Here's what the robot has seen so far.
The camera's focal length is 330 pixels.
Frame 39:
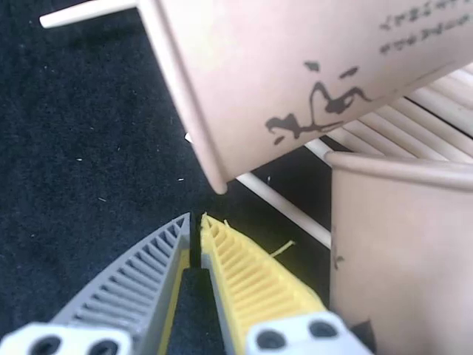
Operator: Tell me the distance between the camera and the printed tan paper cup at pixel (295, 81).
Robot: Roughly 7.1 cm
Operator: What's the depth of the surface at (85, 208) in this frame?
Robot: Roughly 14.5 cm
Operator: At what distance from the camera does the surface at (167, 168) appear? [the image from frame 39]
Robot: Roughly 14.4 cm
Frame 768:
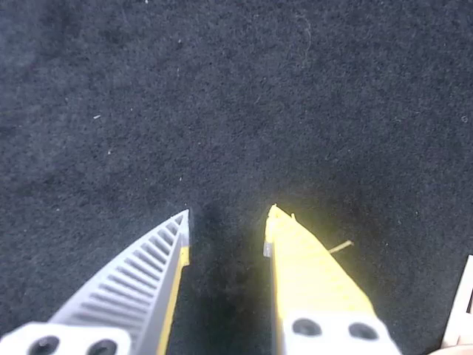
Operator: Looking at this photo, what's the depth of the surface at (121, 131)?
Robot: Roughly 13.6 cm
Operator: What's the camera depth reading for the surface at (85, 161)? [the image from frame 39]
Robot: Roughly 14.5 cm
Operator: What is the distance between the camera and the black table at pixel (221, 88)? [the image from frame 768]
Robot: Roughly 14.2 cm
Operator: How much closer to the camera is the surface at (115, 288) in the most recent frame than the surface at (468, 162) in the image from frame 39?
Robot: 5.1 cm
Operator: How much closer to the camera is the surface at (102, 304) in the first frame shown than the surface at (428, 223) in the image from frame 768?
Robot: 7.9 cm
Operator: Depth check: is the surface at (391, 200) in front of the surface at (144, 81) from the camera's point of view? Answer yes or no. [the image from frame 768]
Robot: No
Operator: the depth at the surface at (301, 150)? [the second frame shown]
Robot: Roughly 15.0 cm
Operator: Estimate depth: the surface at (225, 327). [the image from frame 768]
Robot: Roughly 14.9 cm
